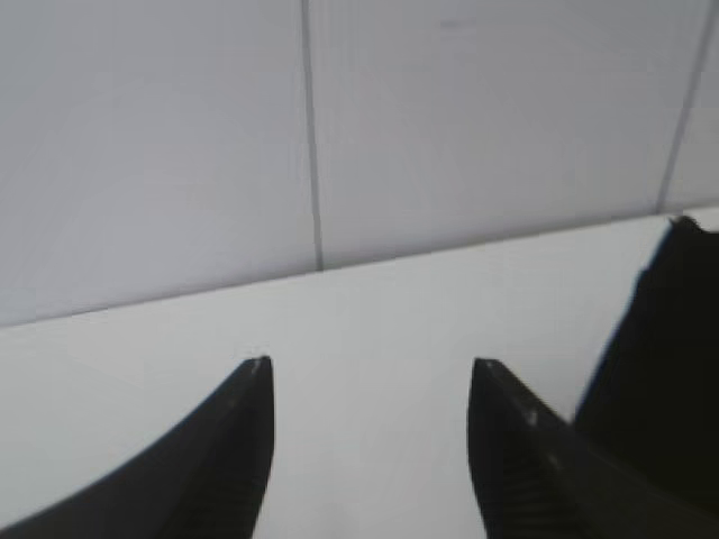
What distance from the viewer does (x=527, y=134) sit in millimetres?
557

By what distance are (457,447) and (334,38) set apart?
0.340 metres

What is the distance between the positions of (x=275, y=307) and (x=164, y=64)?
0.743 ft

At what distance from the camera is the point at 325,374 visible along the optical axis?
424 mm

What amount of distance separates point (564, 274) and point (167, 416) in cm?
37.3

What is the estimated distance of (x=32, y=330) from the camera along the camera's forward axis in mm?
495

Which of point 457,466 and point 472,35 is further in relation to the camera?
point 472,35

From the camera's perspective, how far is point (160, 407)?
0.401 m

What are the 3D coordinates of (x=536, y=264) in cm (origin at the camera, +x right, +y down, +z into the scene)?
(17.7, 1.3, 55.4)

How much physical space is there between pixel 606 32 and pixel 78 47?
461 mm

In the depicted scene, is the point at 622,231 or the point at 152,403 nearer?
the point at 152,403

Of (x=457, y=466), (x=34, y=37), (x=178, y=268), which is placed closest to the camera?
(x=457, y=466)

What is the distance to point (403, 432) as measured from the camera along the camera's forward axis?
369mm

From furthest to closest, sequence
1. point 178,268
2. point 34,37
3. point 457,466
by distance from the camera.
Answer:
point 178,268 > point 34,37 > point 457,466

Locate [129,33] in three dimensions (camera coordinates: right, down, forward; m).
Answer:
(-0.181, -0.171, 0.438)

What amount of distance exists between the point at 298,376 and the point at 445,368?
11.3 cm

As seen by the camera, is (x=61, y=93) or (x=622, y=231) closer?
(x=61, y=93)

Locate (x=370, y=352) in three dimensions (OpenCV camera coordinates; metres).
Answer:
(0.009, 0.082, 0.446)

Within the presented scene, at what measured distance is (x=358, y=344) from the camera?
0.455m

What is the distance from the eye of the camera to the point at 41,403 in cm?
41.1

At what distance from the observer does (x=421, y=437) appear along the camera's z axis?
1.195 ft

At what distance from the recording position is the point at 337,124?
51.0 centimetres

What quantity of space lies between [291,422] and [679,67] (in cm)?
50.5
